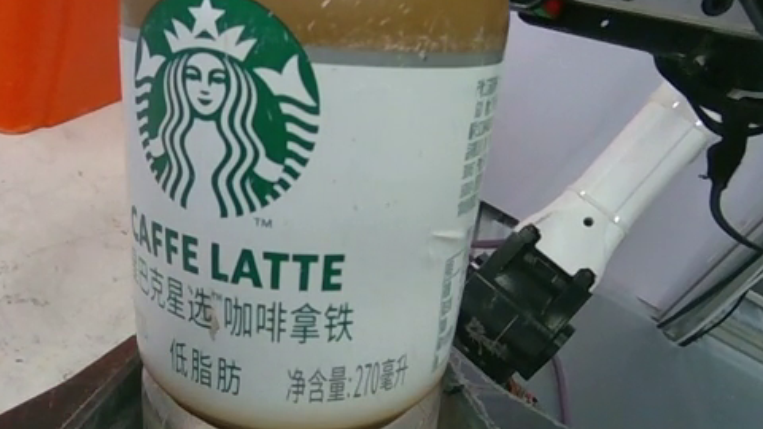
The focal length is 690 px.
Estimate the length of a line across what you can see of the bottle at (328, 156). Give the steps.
Real span ≈ 4.6 cm
Edge pixels: (127, 156), (484, 156)
Apparent span = 484 − 127 = 357 px
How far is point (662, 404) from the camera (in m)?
0.68
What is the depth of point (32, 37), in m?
0.52
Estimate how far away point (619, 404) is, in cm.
64.8
